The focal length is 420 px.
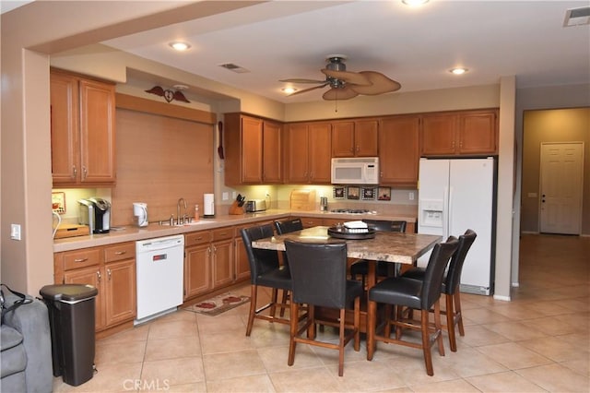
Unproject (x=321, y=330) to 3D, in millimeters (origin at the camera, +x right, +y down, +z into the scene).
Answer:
(237, 1211, 3756)

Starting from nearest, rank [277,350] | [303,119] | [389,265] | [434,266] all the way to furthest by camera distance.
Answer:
[434,266], [277,350], [389,265], [303,119]

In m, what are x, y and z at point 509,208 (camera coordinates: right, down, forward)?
(2.47, 0.13, 4.80)

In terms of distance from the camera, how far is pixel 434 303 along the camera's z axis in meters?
3.11

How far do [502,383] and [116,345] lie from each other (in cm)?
294

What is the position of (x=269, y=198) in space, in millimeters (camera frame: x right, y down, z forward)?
(-409, 37, 6715)

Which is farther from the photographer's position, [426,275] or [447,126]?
[447,126]

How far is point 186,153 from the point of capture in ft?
17.0

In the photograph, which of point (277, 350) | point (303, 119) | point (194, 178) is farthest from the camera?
point (303, 119)

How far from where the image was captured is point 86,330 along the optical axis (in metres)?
2.81

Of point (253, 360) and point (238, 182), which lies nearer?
point (253, 360)

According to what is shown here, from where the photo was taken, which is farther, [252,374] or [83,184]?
[83,184]

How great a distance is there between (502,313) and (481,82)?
271 cm

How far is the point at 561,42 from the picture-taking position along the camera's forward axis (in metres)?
3.59

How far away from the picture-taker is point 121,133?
430 centimetres

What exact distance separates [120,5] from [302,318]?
274cm

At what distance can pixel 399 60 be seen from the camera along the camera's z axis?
4.14m

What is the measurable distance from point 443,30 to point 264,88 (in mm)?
2633

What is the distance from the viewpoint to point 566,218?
9.80 metres

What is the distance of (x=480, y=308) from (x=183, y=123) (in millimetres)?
4014

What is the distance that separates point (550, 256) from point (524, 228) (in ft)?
10.4

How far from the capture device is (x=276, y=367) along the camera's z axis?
3.05m

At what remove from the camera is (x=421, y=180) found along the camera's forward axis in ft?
17.2
